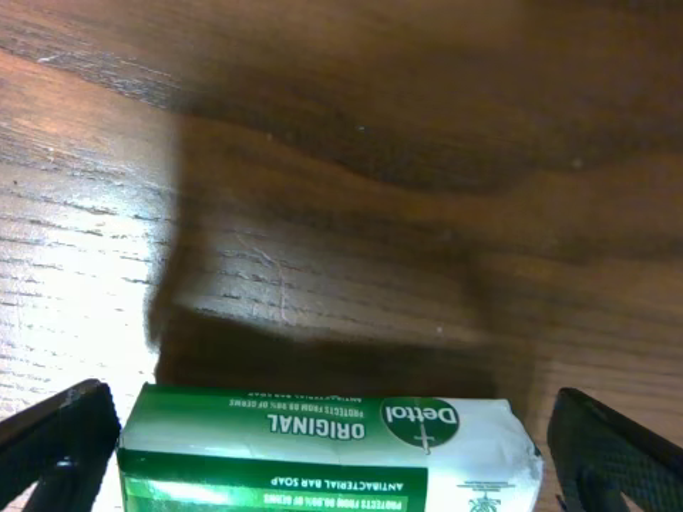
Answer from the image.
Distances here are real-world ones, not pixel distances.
<question>How far is the spot at pixel (511, 313) to the spot at pixel (410, 181)? Roughly is fine.</question>
<answer>approx 0.04m</answer>
<question>Distance of the spot at pixel (392, 420) from camera < 0.05m? Reply YES or NO.</question>
<answer>NO</answer>
<question>From this vantage point, how far off is the spot at pixel (410, 181)? Roughly is fine.</question>
<answer>The camera is 0.10m from the spot at pixel (410, 181).</answer>
<question>Let me check the distance from the spot at pixel (392, 420) to the spot at pixel (511, 272). Roughly is fine.</question>
<answer>Somewhere around 0.04m.</answer>
<question>How far away from the viewer does the spot at pixel (239, 64) sit? Roughly is fine.</question>
<answer>Its depth is about 0.09m.</answer>
<question>is the camera less than 0.2m away from the spot at pixel (511, 272)
Reply YES or NO.</question>
<answer>YES</answer>
<question>I want to know how far the spot at pixel (511, 313) is from the camera. Roughly is fine.</question>
<answer>About 0.11m from the camera.</answer>
